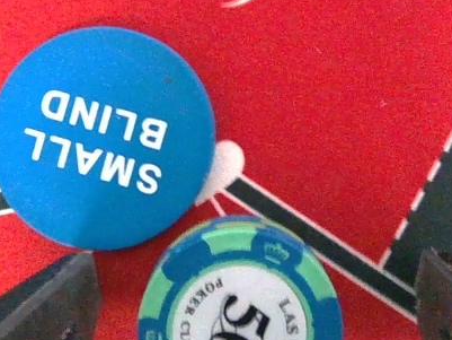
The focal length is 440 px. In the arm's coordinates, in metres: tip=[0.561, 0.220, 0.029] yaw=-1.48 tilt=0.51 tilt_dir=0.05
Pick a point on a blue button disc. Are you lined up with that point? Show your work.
Blue button disc: pixel (102, 136)
Spot straight below the gripper: (256, 278)
Gap right in the image ≈ -0.033 m
Gap up in the image ≈ 0.031 m
Image right, in the arm's axes = (cos(yaw), sin(yaw)) = (cos(-1.48), sin(-1.48)) = (0.091, -0.996)
Image up, in the arm's axes = (-sin(yaw), cos(yaw)) = (0.996, 0.091)
Move = gap right * image right + gap up * image up = -0.033 * (0.091, -0.996) + 0.031 * (0.996, 0.091) = (0.028, 0.036) m
New position = tip + move = (0.561, 0.220) + (0.028, 0.036) = (0.589, 0.256) m
Length of the move = sqrt(0.028^2 + 0.036^2) = 0.046 m
Lined up (within 0.02 m)? 0.046 >= 0.02, so no
